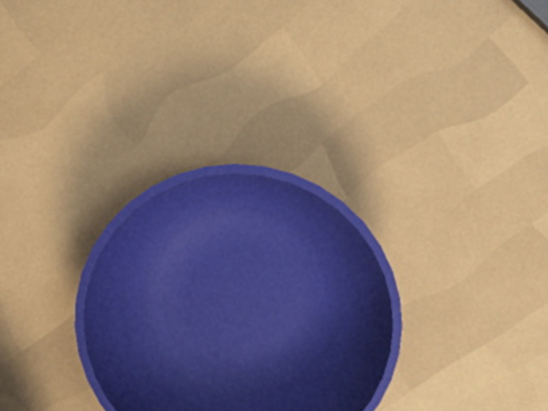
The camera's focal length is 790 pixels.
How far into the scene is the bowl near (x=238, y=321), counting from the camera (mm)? Approx. 288 mm.
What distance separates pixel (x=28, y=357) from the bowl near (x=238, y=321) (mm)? Approx. 81 mm.
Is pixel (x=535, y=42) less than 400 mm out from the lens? Yes.
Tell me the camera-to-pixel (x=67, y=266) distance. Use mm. Approx. 290 mm.
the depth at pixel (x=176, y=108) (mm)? Approx. 279 mm.
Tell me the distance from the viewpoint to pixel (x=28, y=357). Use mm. Approx. 297 mm.
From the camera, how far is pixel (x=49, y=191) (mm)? Approx. 285 mm.
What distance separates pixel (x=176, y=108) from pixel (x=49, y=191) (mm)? Approx. 56 mm.
